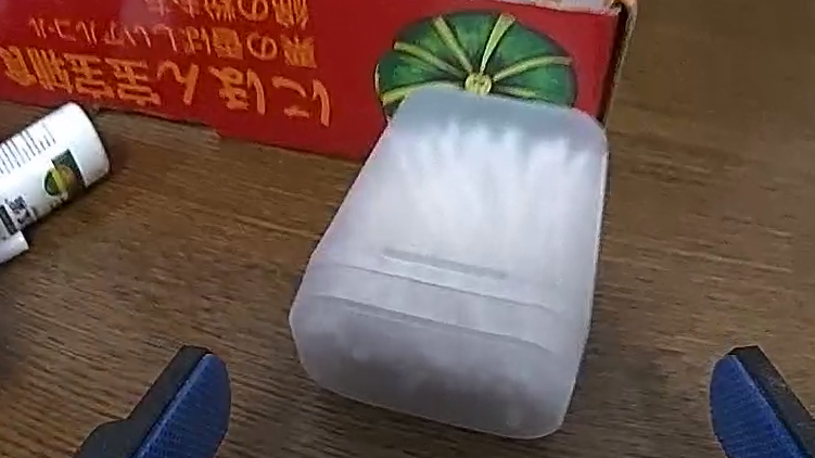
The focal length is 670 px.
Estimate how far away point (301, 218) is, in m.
0.20
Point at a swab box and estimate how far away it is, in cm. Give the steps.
Location: (455, 267)
Endpoints: (328, 226), (595, 286)
Apparent size = √((595 - 328)² + (286 - 226)²) = 274 px
Real size ≈ 6.4 cm
Depth = focal length · real size / apparent size = 670 · 6.4 / 274 = 15.6 cm
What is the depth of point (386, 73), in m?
0.19
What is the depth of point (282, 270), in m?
0.19
